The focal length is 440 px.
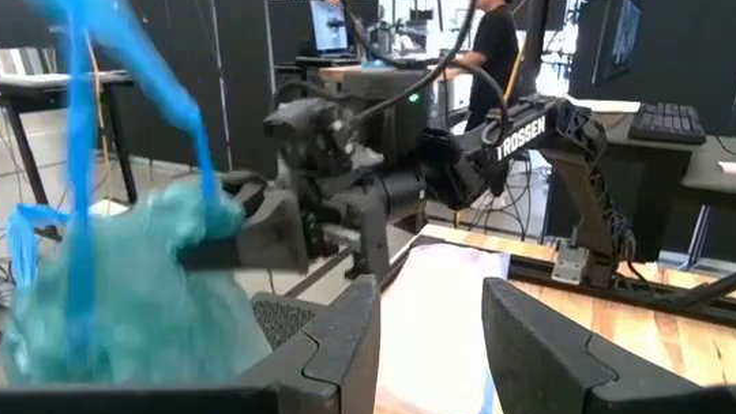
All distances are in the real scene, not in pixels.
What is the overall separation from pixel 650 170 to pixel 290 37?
341.1cm

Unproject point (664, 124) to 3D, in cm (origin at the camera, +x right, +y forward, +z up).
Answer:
(72.0, 102.6, 20.1)

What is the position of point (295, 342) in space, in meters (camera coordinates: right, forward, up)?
(-0.011, 0.070, -0.022)

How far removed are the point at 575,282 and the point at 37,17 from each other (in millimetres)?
2654

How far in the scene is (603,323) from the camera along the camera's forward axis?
0.698 meters

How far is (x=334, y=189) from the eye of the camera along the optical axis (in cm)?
32.1

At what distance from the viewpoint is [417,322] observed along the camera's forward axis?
0.679 m

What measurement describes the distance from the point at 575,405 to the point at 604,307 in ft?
2.620

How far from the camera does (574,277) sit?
798 millimetres

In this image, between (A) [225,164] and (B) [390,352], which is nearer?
(B) [390,352]

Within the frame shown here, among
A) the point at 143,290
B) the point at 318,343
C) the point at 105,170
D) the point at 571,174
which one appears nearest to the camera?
the point at 318,343

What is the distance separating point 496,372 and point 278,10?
4.098 metres

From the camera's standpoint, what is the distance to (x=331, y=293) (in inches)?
86.20

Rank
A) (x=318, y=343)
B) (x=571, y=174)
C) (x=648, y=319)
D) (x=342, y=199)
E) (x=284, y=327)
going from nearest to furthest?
(x=318, y=343), (x=342, y=199), (x=571, y=174), (x=648, y=319), (x=284, y=327)

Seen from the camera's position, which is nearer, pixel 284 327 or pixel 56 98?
pixel 284 327

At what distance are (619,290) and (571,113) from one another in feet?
1.409

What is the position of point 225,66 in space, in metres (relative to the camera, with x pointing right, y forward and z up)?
(-1.107, 3.571, 1.101)

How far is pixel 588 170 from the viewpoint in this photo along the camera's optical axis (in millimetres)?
562

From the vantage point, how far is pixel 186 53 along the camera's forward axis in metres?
3.627

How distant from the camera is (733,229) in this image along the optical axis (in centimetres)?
227.8

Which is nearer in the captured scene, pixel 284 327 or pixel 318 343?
pixel 318 343

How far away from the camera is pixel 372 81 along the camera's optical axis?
0.350m

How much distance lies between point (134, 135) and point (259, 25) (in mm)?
1623
